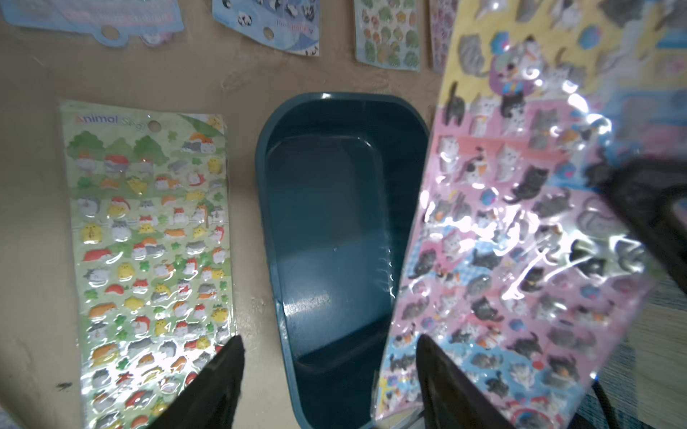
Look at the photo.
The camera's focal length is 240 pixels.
The point at [450, 135] from the point at [78, 340], distance?
A) 0.25 metres
B) 0.15 metres
C) 0.09 metres
Answer: A
How far is the point at [384, 225] away from the point at [202, 254]?
A) 0.04 metres
B) 0.11 metres
C) 0.19 metres
D) 0.07 metres
Answer: C
please estimate depth for the point at [139, 331]
A) 0.05 metres
B) 0.17 metres
C) 0.09 metres
D) 0.32 metres
Answer: B
What's the length of the vector from the point at [374, 257] to the point at [139, 331]?
A) 0.12 metres
B) 0.04 metres
C) 0.21 metres
D) 0.07 metres
Answer: C
